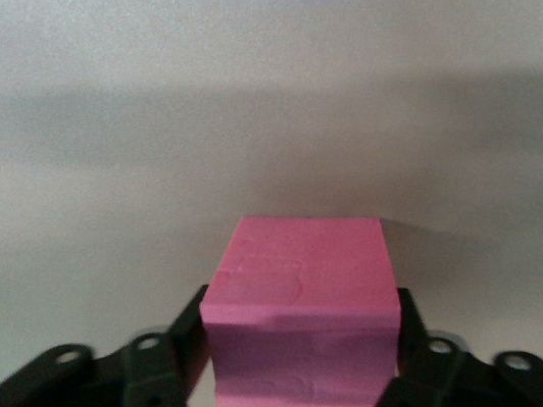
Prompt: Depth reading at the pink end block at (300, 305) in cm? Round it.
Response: roughly 11 cm

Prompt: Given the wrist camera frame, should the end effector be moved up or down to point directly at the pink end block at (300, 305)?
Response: up

